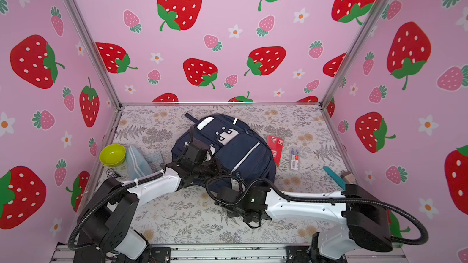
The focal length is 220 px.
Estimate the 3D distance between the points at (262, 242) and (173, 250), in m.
0.32
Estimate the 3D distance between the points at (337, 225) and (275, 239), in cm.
38.5
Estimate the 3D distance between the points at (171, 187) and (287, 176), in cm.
57.2
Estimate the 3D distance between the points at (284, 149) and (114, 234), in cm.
83.2
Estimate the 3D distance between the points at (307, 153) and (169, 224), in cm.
69.8
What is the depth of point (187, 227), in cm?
82.5
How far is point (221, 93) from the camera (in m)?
1.23
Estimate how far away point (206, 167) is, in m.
0.76
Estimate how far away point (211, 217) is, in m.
0.85
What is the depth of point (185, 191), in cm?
91.7
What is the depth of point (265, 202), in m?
0.55
